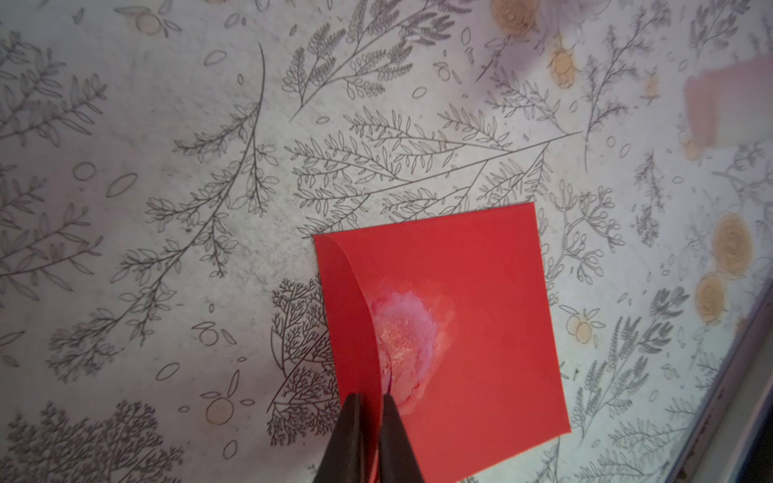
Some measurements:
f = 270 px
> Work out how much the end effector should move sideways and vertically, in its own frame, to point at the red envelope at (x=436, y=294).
right 0.024 meters; up 0.022 meters
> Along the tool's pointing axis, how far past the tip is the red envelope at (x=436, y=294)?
0.029 meters
